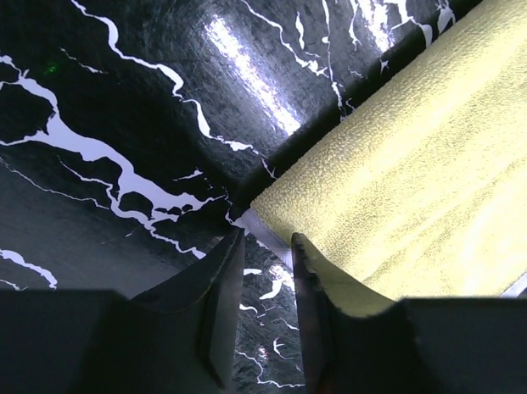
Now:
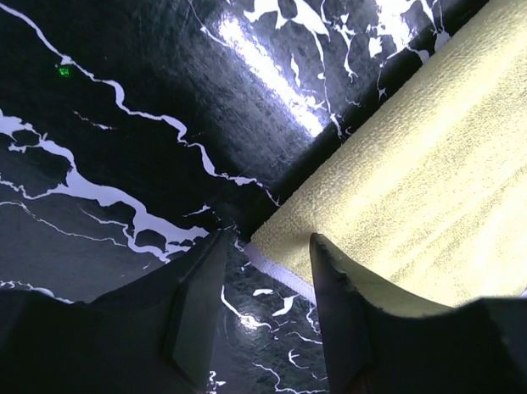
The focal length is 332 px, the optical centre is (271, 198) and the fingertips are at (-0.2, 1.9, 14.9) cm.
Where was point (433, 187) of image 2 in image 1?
[432, 171]
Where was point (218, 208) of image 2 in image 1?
[210, 175]
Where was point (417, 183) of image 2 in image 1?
[417, 164]
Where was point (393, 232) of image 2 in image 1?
[390, 214]
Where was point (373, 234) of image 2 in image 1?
[371, 213]
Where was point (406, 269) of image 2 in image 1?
[397, 257]
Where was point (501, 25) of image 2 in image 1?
[515, 5]
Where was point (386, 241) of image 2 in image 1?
[383, 222]
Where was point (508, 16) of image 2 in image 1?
out of view
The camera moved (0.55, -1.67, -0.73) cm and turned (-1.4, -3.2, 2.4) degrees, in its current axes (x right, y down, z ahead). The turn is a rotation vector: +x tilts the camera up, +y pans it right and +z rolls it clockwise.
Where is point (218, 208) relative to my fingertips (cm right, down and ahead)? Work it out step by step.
Match in image 1: (210, 175)
Lens distortion: small
Corrected for the turn = (210, 175) rotated by (1.4, 3.2, -2.4) degrees = (228, 169)
Parallax in y = 169 - 208 = -39 px
Pixels from centre = 169 - 198 = -29 px
Depth = (focal length · move down - pixels from centre · move ahead) / parallax = (332 · (-1.67) - (-29) · (-0.73)) / (-39) = (-554.44 - 21.17) / (-39) = -575.61 / (-39) = 14.8 cm
Right of the camera = (x - centre x) · depth / focal length = (218 - 271) · 14.8 / 332 = -2.4 cm
Down from the camera = (y - centre y) · depth / focal length = (208 - 198) · 14.8 / 332 = 0.4 cm
From the fingertips = (right, down, depth) - fingertips = (-2.4, 0.4, 14.8) - (-0.2, 1.9, 14.9) = (-2.2, -1.5, -0.1) cm
Would the fingertips close on that exact spot? maybe
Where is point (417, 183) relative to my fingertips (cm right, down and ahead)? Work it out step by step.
Match in image 1: (417, 164)
Lens distortion: small
Corrected for the turn = (417, 164) rotated by (1.4, 3.2, -2.4) degrees = (438, 148)
Parallax in y = 148 - 183 = -35 px
Pixels from centre = 148 - 198 = -50 px
Depth = (focal length · move down - pixels from centre · move ahead) / parallax = (332 · (-1.67) - (-50) · (-0.73)) / (-35) = (-554.44 - 36.5) / (-35) = -590.94 / (-35) = 16.9 cm
Right of the camera = (x - centre x) · depth / focal length = (417 - 271) · 16.9 / 332 = 7.4 cm
Down from the camera = (y - centre y) · depth / focal length = (183 - 198) · 16.9 / 332 = -0.8 cm
From the fingertips = (right, down, depth) - fingertips = (7.4, -0.8, 16.9) - (-0.2, 1.9, 14.9) = (7.6, -2.7, 2.0) cm
Would the fingertips close on that exact spot? no
